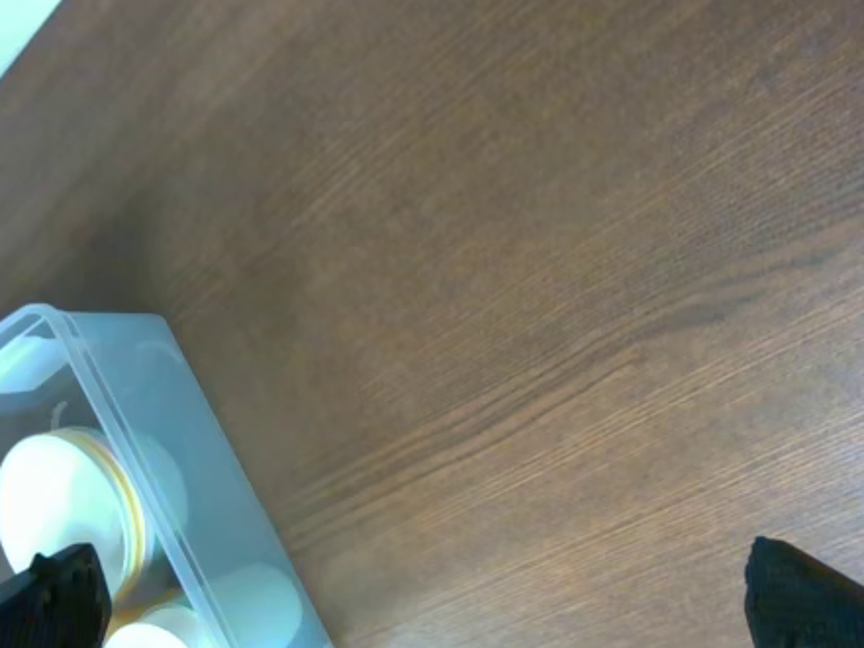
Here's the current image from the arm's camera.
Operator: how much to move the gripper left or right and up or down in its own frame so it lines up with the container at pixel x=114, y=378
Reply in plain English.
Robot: The in-plane displacement from the gripper axis to the container at pixel x=114, y=378 amounts to 175 mm to the left and 99 mm down.
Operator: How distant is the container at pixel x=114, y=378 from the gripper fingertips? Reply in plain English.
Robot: The straight-line distance between the gripper tips and the container is 325 mm.
